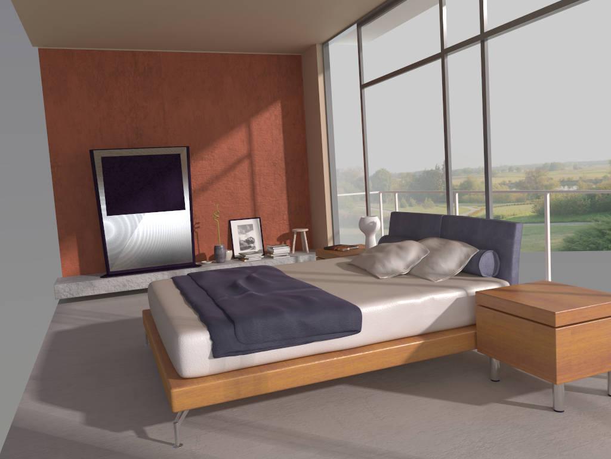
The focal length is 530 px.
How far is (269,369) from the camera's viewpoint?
288 cm

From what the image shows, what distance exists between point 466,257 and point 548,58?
21.0 metres

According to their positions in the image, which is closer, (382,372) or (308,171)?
(382,372)

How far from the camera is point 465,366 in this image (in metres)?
3.59

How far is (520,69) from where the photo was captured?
21.8m

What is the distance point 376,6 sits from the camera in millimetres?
5822

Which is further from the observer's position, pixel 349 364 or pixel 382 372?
pixel 382 372

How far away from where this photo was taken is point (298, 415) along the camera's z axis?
299 centimetres

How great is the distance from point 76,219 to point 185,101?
83.3 inches

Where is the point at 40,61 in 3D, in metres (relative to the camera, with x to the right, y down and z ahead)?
(-3.28, -2.08, 6.57)

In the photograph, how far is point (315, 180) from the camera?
25.3ft

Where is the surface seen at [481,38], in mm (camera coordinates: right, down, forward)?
(1447, -1570, 4357)

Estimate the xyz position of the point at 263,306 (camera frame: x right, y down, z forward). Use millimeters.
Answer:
(-246, 448, 3089)

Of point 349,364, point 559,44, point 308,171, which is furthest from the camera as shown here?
point 559,44

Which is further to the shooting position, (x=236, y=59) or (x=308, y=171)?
(x=308, y=171)

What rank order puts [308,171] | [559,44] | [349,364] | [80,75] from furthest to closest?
[559,44] → [308,171] → [80,75] → [349,364]

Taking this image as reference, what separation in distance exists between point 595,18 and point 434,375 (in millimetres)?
22290

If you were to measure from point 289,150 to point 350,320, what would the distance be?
5.08 m

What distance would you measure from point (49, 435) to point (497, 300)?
2.66 meters

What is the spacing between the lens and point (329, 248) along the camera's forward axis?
5.61 m

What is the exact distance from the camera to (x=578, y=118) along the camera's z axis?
2135 cm

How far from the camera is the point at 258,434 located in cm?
280

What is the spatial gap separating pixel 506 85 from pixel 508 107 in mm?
889
